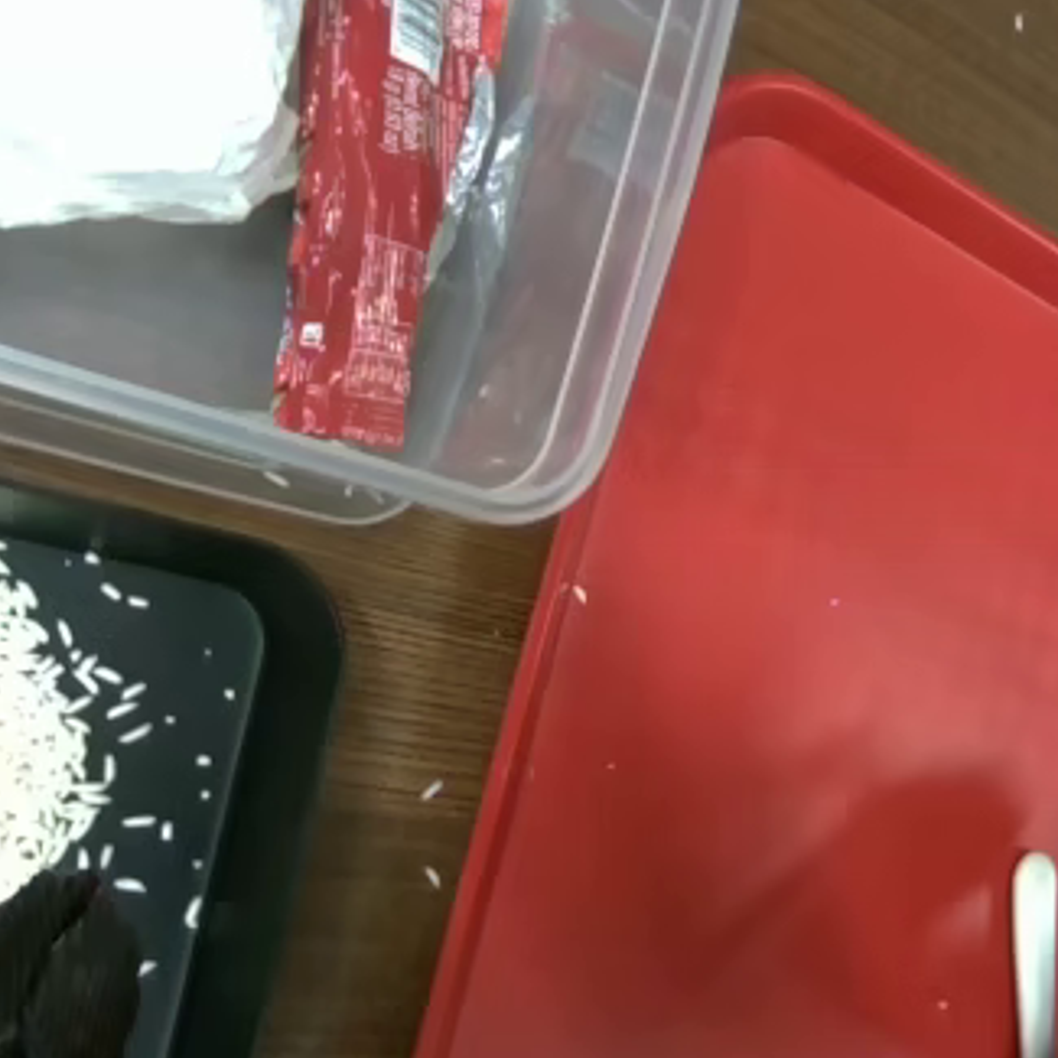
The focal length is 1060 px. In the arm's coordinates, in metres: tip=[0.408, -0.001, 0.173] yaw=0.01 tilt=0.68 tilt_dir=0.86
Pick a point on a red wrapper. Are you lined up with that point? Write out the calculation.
Red wrapper: pixel (362, 193)
Going straight down, the gripper lands at: (281, 714)
Gap right in the picture ≈ 0.013 m
Gap up in the picture ≈ 0.123 m
Picture right, in the arm's axes = (cos(yaw), sin(yaw)) = (cos(0.01), sin(0.01)) = (1.000, 0.010)
Picture up, in the arm's axes = (-sin(yaw), cos(yaw)) = (-0.010, 1.000)
Move = gap right × picture right + gap up × picture up = 0.013 × (1.000, 0.010) + 0.123 × (-0.010, 1.000) = (0.012, 0.123) m
Goal = tip + move = (0.408, -0.001) + (0.012, 0.123) = (0.420, 0.122) m
Length of the move = √(0.012² + 0.123²) = 0.124 m
Lined up (within 0.02 m)? 0.124 ≥ 0.02, so no
